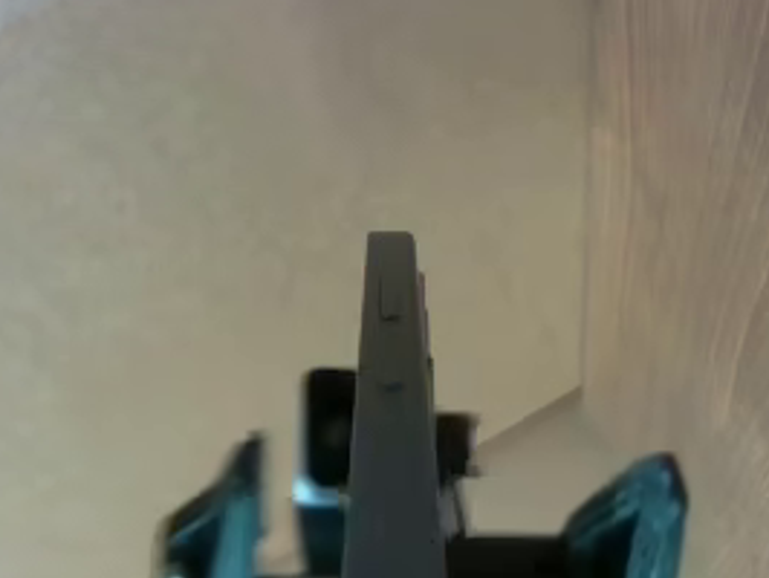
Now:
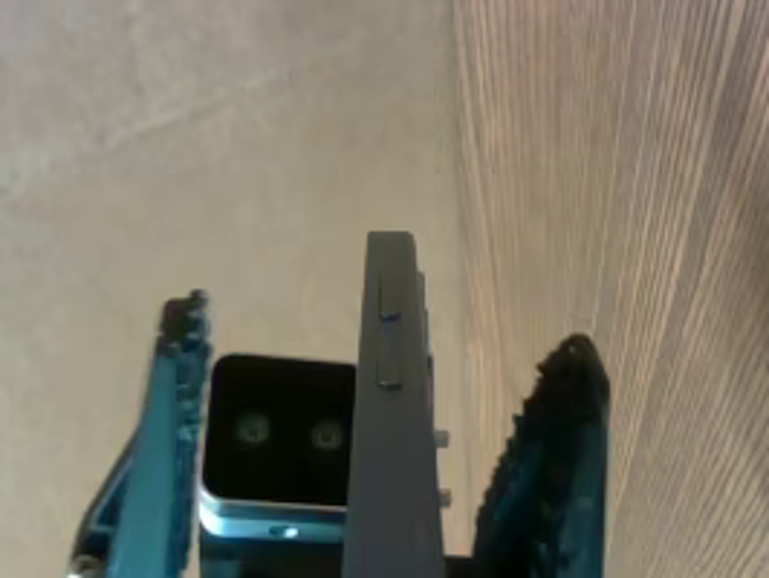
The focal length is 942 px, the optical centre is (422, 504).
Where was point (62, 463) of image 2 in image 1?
[185, 266]
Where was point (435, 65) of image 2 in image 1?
out of view
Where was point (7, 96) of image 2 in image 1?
out of view
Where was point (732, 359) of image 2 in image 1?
out of view
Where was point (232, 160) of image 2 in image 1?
out of view
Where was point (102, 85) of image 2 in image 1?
out of view
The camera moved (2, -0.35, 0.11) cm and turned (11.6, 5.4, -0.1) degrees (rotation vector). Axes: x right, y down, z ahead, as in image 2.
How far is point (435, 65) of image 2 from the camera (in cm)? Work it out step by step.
In image 1: out of view, so can't triangulate
Estimated depth ≈ 44.3 cm
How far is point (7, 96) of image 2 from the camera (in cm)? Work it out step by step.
In image 1: out of view, so can't triangulate
Estimated depth ≈ 35.2 cm
